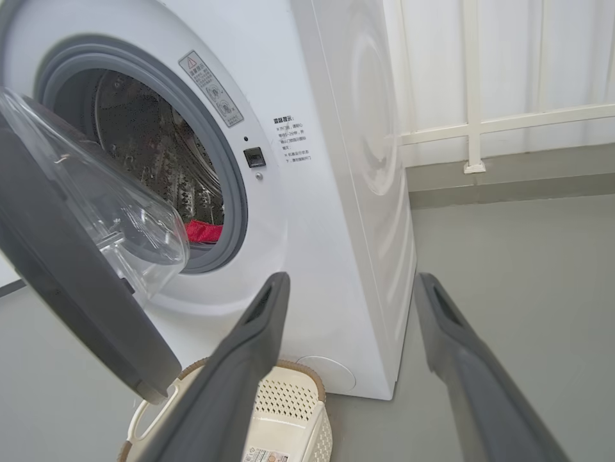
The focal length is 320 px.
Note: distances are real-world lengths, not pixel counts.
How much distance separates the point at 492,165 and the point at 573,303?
70.2 centimetres

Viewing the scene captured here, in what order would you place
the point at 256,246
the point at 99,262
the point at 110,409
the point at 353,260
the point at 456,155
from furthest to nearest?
the point at 456,155 > the point at 110,409 > the point at 256,246 > the point at 353,260 > the point at 99,262

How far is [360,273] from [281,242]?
11.3 cm

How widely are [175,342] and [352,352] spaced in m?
0.384

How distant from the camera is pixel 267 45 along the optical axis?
29.9 cm

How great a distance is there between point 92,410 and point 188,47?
2.801 feet

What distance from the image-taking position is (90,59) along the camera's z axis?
1.277 feet

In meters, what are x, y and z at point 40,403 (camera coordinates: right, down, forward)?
(-0.718, 0.461, 0.851)

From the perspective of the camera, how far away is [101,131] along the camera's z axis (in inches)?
21.96

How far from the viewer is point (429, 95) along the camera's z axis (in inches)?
44.46

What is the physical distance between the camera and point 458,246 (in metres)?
0.895

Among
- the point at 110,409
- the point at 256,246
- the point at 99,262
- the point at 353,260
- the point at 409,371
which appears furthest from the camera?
the point at 110,409

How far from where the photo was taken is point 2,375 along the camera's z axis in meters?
1.019

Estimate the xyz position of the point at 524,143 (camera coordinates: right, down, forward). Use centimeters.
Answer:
(82.0, -33.6, 113.3)

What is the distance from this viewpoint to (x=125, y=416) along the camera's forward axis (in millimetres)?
719

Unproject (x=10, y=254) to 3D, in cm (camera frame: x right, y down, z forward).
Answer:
(-17.6, 1.4, 19.8)

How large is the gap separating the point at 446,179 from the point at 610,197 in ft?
1.674

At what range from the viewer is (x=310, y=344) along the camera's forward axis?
507 mm

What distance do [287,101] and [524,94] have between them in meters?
1.075

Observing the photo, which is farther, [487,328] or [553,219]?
[553,219]

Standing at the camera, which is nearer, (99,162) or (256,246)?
(99,162)

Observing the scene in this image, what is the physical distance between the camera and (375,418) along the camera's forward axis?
531 mm

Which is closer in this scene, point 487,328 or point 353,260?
point 353,260
